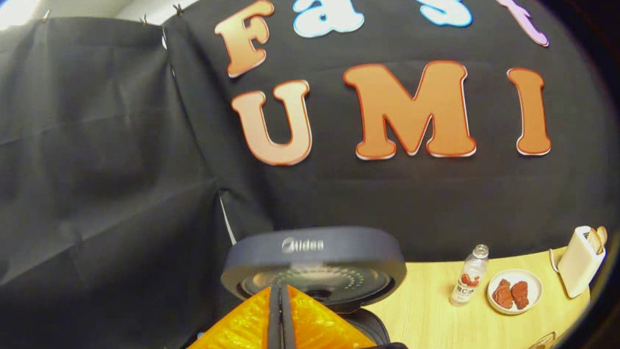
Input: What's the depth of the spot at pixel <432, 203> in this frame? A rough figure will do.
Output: Approximately 646 mm.
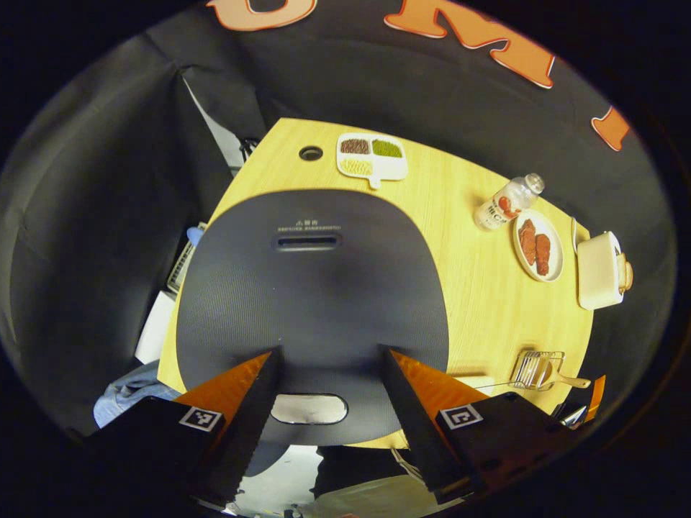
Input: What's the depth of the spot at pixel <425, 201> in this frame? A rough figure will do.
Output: Approximately 447 mm.
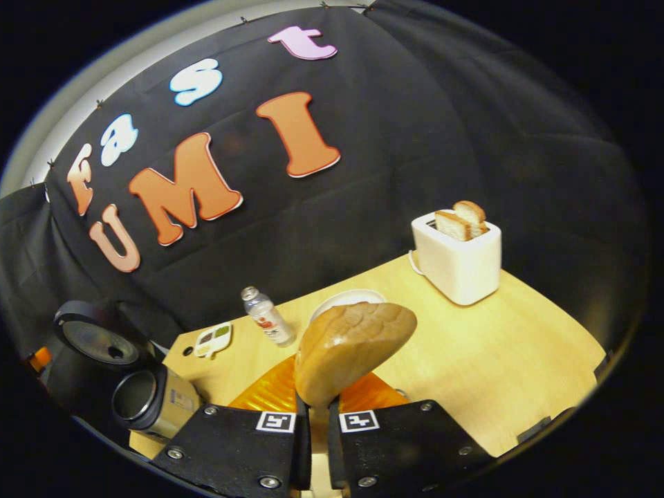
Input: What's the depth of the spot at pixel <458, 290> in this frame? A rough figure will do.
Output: Approximately 386 mm.
